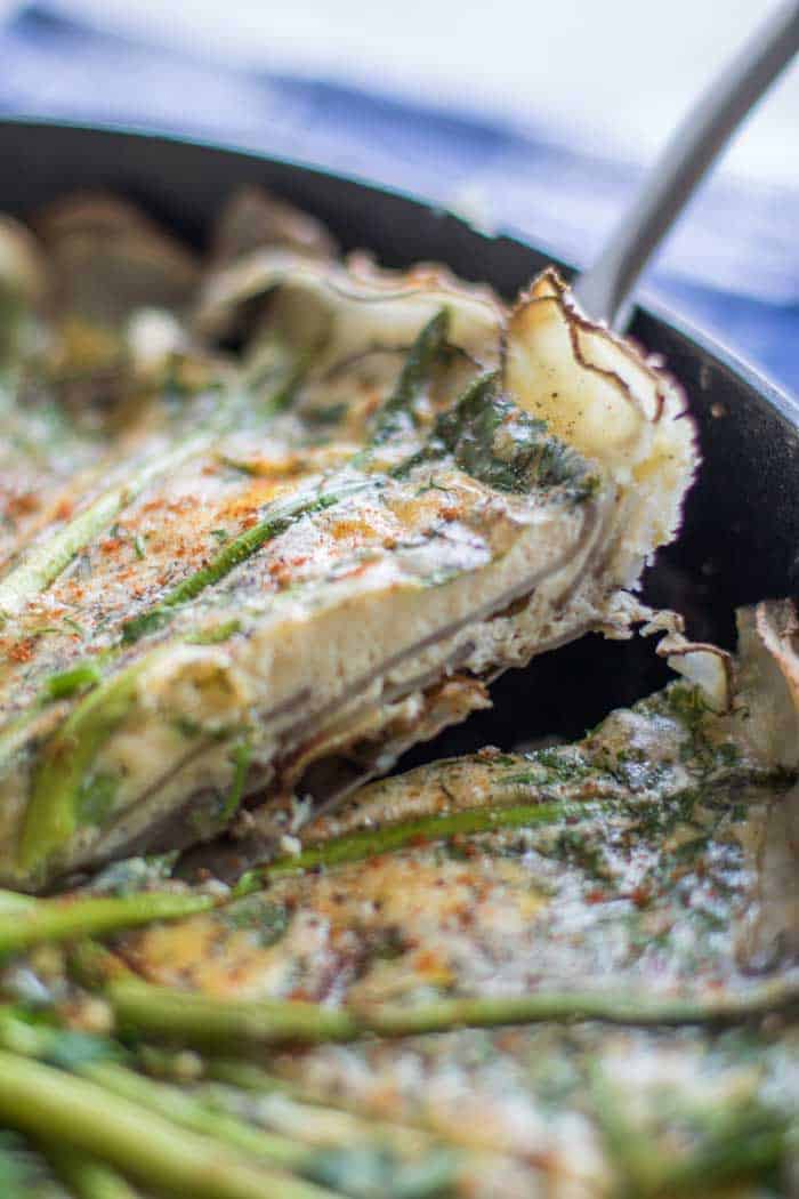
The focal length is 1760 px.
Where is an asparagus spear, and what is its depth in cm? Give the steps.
Position in the image: (413, 838)
Edges: (234, 888), (607, 806)
Size in pixels = √((607 − 234)² + (888 − 806)²) = 382 px
Physical size ≈ 6.5 cm
Depth = focal length × physical size ÷ size in pixels = 1760 × 6.5 ÷ 382 = 29.9 cm
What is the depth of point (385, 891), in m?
0.287
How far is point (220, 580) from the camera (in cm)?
30.6
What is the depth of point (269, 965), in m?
0.274
